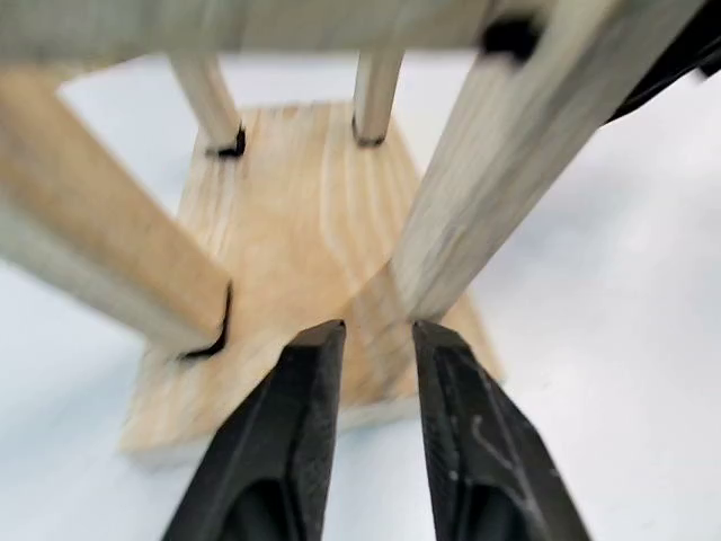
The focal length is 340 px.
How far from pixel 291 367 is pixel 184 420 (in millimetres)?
64

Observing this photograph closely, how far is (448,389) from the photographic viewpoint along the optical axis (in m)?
0.066

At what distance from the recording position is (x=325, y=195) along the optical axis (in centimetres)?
18.1

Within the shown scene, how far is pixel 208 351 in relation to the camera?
121 millimetres

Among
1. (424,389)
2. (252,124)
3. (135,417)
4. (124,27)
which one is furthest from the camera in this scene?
(252,124)

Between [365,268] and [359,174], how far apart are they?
0.076 metres

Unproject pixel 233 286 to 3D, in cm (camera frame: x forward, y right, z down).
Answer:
(13.8, -5.5, -0.4)

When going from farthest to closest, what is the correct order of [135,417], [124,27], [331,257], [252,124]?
[252,124]
[331,257]
[135,417]
[124,27]

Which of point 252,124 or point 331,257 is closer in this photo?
point 331,257

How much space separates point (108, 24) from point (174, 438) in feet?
0.341

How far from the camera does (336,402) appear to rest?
0.083 meters

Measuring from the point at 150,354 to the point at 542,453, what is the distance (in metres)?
0.124

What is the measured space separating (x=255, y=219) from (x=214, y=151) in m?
0.065

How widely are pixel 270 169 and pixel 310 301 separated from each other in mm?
96

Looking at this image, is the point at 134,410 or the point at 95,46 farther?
the point at 134,410

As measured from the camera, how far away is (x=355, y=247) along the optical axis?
6.34 inches

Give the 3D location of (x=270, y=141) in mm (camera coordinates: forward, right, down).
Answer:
(202, -59, -92)

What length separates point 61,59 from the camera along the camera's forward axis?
0.054 metres

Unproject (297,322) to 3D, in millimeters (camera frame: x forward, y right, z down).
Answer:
(127, -27, 10)

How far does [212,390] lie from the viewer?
0.372 feet

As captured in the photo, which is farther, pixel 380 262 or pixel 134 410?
pixel 380 262

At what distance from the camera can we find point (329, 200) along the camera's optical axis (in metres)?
0.179

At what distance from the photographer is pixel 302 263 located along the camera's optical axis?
0.147m
